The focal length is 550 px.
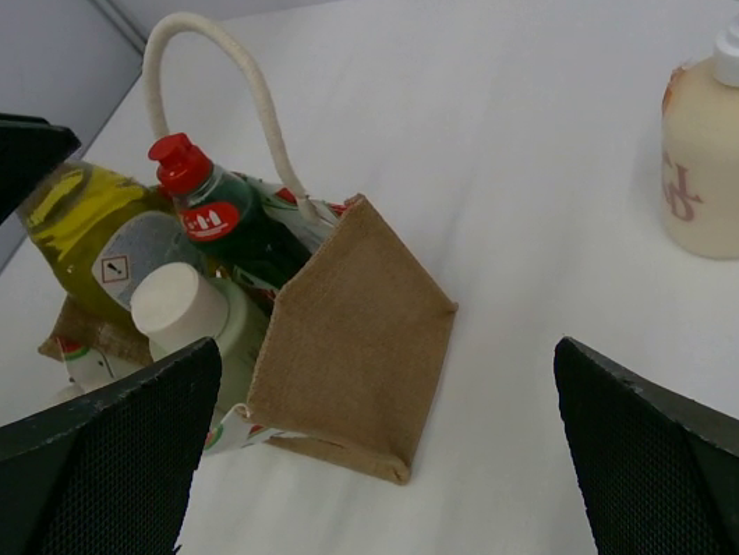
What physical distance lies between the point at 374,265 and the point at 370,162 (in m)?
0.246

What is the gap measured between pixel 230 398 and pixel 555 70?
0.410m

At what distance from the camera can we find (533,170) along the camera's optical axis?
45.7cm

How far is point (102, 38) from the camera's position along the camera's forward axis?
2.984 feet

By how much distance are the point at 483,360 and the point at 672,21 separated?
362 millimetres

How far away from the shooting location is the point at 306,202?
32.5 cm

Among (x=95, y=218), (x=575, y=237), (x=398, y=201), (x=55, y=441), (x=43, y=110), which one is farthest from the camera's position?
(x=43, y=110)

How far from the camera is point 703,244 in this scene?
34.4 centimetres

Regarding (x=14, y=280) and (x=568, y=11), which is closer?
(x=568, y=11)

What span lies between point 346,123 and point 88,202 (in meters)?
0.324

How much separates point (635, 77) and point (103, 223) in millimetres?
437

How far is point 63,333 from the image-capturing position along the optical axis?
14.01 inches

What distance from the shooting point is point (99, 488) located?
0.091 meters

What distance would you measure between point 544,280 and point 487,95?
0.221m

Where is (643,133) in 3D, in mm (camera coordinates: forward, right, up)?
(430, 223, 118)

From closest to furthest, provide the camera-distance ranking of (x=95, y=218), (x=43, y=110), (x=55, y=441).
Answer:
(x=55, y=441)
(x=95, y=218)
(x=43, y=110)

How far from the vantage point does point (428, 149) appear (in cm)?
52.2

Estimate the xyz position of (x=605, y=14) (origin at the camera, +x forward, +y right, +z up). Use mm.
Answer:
(516, 231, 257)

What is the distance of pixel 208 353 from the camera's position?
0.463 feet

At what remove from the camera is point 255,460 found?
1.407 ft

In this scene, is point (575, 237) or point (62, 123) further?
point (62, 123)

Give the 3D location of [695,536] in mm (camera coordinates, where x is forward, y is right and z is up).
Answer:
(77, 48, -38)

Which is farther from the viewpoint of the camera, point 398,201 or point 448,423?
point 398,201
